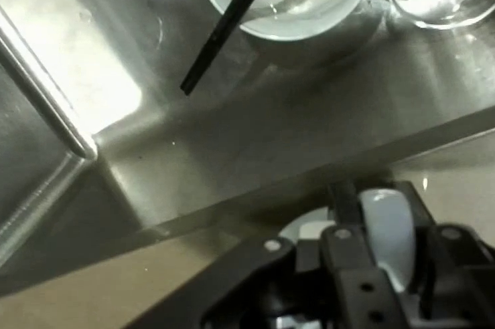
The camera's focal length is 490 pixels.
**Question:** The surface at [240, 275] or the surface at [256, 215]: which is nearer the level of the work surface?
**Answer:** The surface at [256, 215]

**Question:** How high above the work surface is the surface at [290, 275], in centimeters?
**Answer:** 10.3 centimeters

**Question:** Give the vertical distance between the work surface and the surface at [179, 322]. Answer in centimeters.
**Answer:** 12.9 centimeters

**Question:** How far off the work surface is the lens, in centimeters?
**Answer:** 19.4 centimeters

